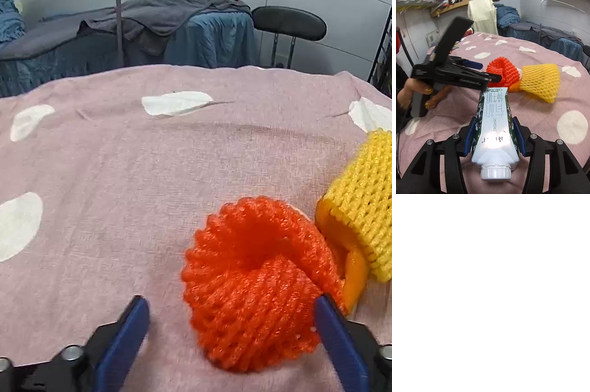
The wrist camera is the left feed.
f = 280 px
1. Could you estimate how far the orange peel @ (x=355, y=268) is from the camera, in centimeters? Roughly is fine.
12 cm
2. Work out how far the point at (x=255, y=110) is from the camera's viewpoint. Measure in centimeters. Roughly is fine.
23 cm
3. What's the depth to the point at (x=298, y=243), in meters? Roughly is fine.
0.11 m
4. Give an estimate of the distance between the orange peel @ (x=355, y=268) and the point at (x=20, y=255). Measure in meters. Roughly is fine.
0.21 m
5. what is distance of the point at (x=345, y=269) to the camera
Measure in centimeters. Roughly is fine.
13 cm
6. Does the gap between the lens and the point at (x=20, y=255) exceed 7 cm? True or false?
true
